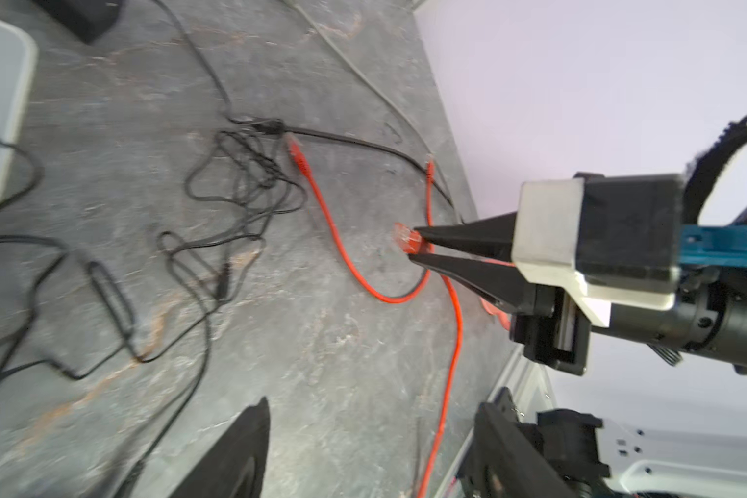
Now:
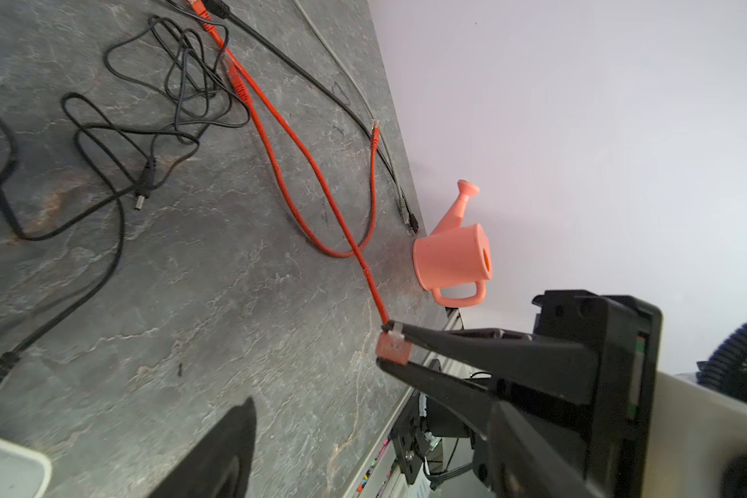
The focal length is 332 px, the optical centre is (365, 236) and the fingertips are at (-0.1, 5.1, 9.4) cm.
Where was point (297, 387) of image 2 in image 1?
[362, 443]
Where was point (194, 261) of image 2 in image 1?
[267, 344]
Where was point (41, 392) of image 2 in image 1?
[161, 482]
